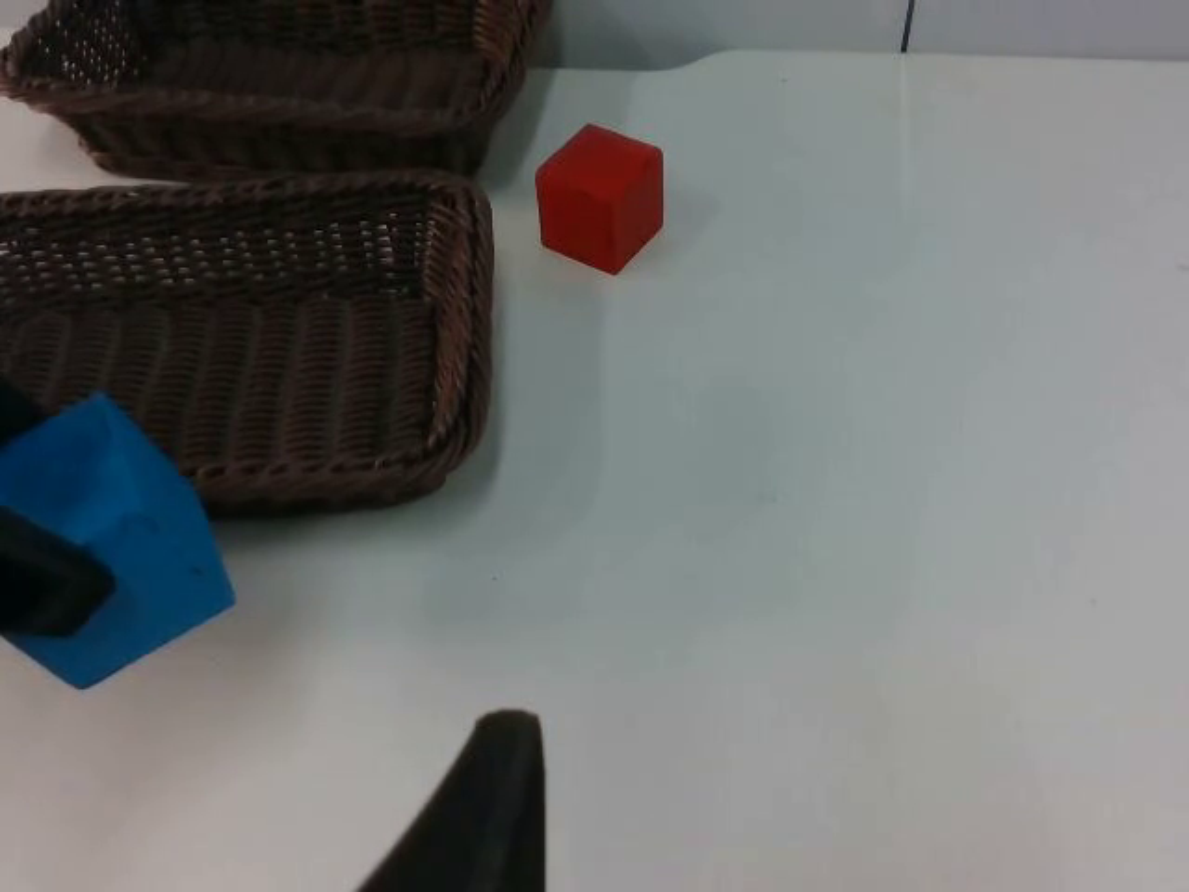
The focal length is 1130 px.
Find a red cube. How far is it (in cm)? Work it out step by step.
Pixel: (599, 196)
Edges: (535, 171), (661, 222)
Apparent span = √((661 - 535)² + (222 - 171)²) = 136 px
True span ≈ 7.4 cm
Depth = focal length · true span / apparent span = 1130 · 7.4 / 136 = 61.5 cm
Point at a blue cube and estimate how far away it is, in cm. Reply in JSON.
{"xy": [112, 530], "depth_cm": 28.1}
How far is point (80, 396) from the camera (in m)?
0.534
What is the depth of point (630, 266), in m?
0.597
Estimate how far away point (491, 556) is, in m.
0.479
